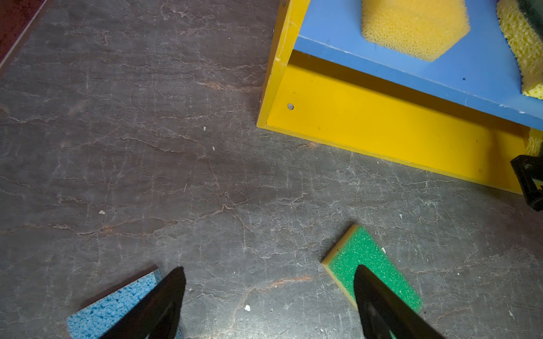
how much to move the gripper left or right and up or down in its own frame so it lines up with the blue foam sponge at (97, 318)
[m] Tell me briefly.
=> Move the gripper 0.160 m left and 0.109 m down.
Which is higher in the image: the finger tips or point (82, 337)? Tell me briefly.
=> In the image, the finger tips appear higher than point (82, 337).
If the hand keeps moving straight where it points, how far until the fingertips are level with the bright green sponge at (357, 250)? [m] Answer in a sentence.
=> The axial distance from the jaws to the bright green sponge at (357, 250) is 0.105 m.
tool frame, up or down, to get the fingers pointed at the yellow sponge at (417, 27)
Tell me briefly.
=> Go up.
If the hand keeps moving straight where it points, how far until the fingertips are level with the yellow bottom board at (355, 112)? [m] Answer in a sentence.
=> The axial distance from the jaws to the yellow bottom board at (355, 112) is 0.240 m.
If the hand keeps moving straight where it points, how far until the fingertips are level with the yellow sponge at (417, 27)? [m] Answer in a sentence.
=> The axial distance from the jaws to the yellow sponge at (417, 27) is 0.101 m.
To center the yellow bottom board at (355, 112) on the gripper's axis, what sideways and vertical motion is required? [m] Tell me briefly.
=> Go 0.134 m right and 0.026 m up.
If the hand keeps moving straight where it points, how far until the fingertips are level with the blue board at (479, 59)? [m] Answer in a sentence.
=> The axial distance from the jaws to the blue board at (479, 59) is 0.136 m.
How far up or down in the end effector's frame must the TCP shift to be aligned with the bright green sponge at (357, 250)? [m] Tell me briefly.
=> The gripper should go 0.103 m down.
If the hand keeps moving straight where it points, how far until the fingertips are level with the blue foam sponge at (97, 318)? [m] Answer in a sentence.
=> The axial distance from the jaws to the blue foam sponge at (97, 318) is 0.036 m.
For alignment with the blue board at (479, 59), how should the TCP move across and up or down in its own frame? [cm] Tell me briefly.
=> Shift 19.3 cm right and 9.2 cm up.
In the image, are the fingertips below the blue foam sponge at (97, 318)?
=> No.
